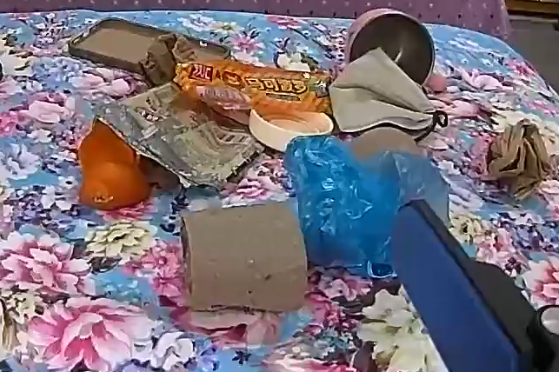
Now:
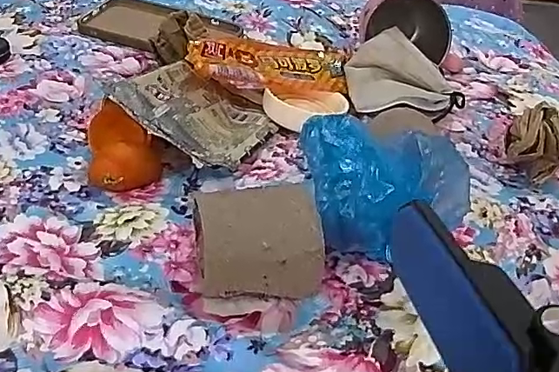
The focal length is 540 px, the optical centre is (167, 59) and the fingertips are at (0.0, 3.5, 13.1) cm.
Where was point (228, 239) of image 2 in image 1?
[214, 255]
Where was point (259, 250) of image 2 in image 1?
[244, 266]
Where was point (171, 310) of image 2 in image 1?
[160, 323]
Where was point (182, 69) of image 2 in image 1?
[170, 90]
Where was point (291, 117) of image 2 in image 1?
[276, 137]
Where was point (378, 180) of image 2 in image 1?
[358, 198]
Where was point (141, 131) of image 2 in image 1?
[130, 152]
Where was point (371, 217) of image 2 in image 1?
[352, 234]
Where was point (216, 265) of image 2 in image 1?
[203, 280]
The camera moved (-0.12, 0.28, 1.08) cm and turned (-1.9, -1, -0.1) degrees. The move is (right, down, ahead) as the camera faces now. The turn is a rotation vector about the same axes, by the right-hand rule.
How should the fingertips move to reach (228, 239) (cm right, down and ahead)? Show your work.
In image 1: (214, 255)
Lens distortion: small
Corrected for the turn = (214, 255) rotated by (1.9, 1, 0.1) degrees = (223, 235)
Disparity in x = 223 - 228 = -5 px, too small to triangulate
Estimated depth ≈ 21.6 cm
Right of the camera ≈ 2.5 cm
Down from the camera ≈ 7.5 cm
From the fingertips = (right, down, depth) - fingertips = (2.5, 7.5, 21.6) - (0.0, 3.5, 13.1) = (2.5, 4.0, 8.5) cm
Between the fingers? no
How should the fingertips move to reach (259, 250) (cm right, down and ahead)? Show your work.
In image 1: (244, 266)
Lens distortion: too large to triangulate
Estimated depth ≈ 21.4 cm
Right of the camera ≈ 3.8 cm
Down from the camera ≈ 8.0 cm
From the fingertips = (right, down, depth) - fingertips = (3.8, 8.0, 21.4) - (0.0, 3.5, 13.1) = (3.8, 4.5, 8.3) cm
Between the fingers? no
